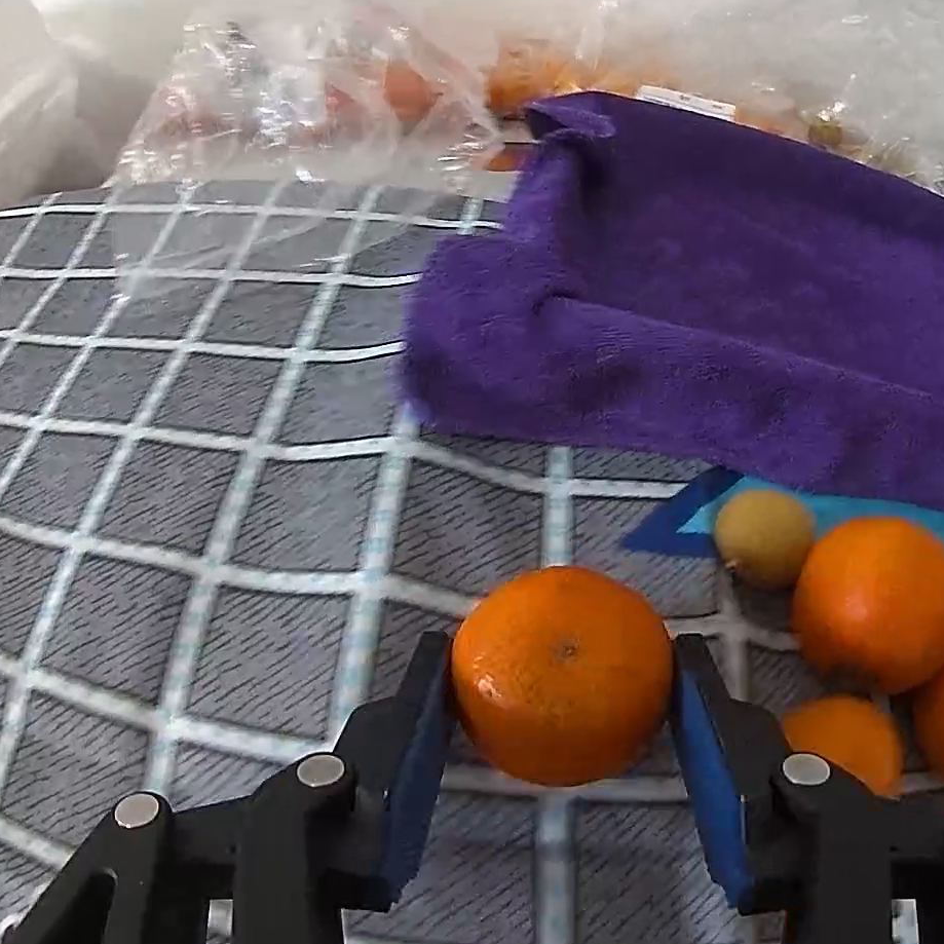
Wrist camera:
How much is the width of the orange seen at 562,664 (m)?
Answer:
about 0.037 m
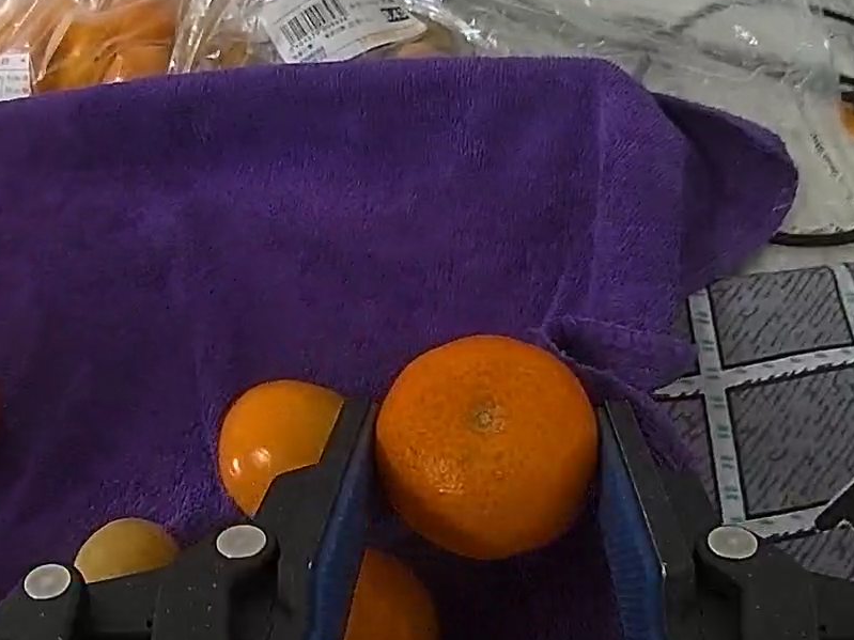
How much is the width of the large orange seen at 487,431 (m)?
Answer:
about 0.037 m
